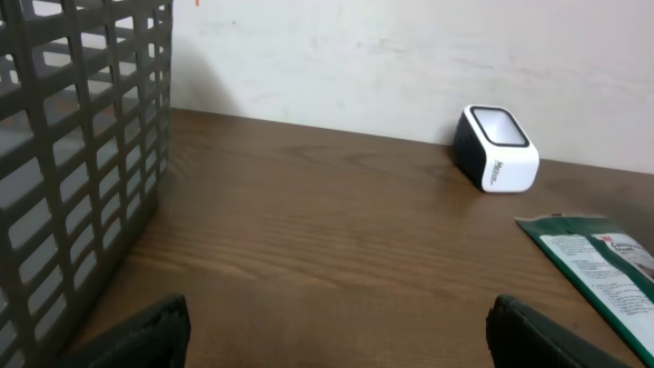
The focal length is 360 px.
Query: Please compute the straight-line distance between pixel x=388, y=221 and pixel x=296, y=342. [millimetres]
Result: Roughly 188 mm.
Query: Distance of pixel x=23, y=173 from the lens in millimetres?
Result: Roughly 183 mm.
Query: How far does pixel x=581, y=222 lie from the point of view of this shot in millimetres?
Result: Roughly 443 mm.
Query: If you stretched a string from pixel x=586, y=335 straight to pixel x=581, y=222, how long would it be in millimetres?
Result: Roughly 184 mm.
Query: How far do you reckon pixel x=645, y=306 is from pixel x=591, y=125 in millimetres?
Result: Roughly 380 mm.
